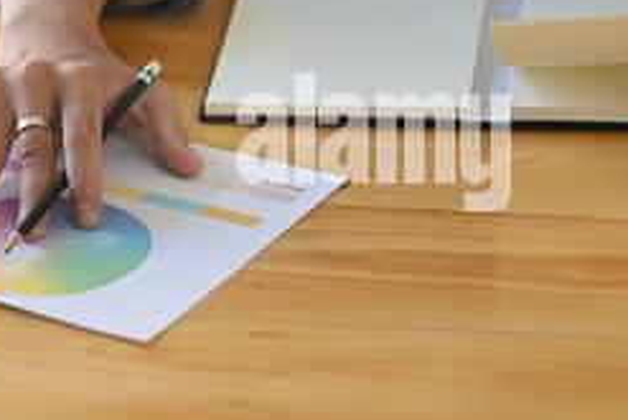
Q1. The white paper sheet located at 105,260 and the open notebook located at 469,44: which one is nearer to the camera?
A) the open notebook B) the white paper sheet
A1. B

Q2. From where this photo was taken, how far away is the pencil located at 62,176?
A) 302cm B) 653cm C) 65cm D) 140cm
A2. D

